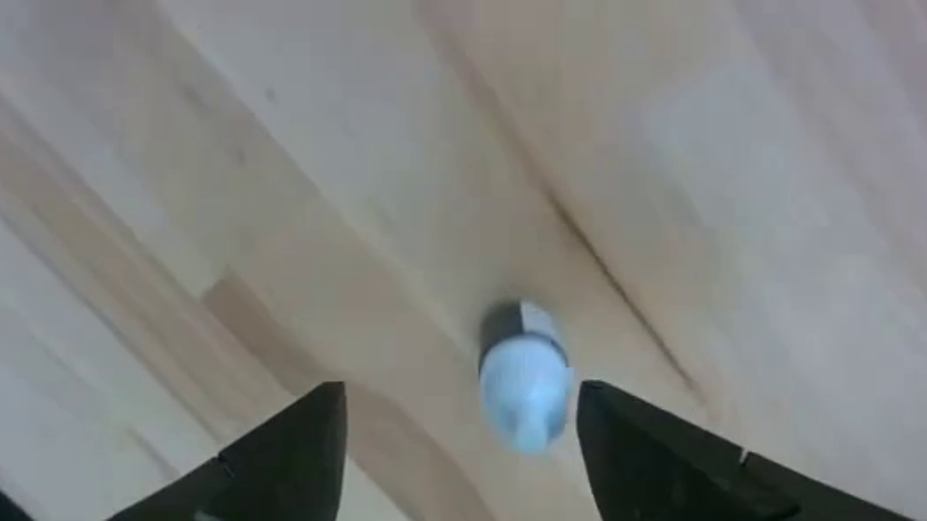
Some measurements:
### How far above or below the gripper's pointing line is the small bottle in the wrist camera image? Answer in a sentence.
Seen from the wrist camera, the small bottle sits off the gripper axis vertically, at 0.4 cm up.

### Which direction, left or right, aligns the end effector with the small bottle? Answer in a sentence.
Aligning the TCP with the small bottle requires a shift to the right.

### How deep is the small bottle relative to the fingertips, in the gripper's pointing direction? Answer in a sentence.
The gripper's remaining advance to be level with the small bottle is 1.4 cm.

